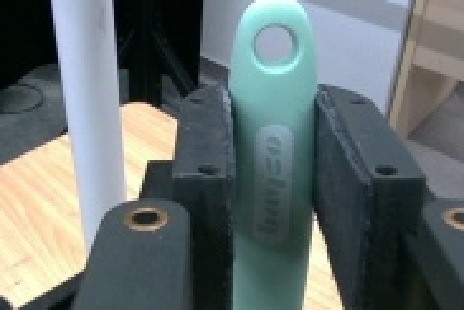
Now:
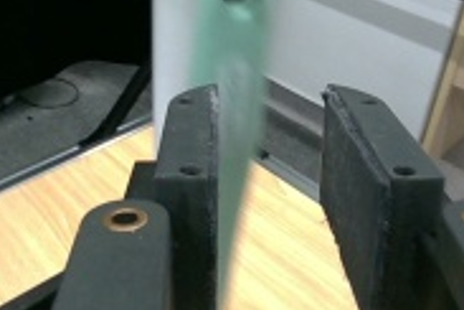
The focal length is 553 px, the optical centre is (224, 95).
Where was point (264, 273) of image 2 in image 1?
hidden
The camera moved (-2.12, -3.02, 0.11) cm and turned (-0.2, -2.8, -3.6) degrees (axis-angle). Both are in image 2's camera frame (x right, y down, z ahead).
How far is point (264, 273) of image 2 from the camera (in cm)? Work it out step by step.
In image 1: hidden, so can't triangulate
Depth by eye ≈ 56.5 cm
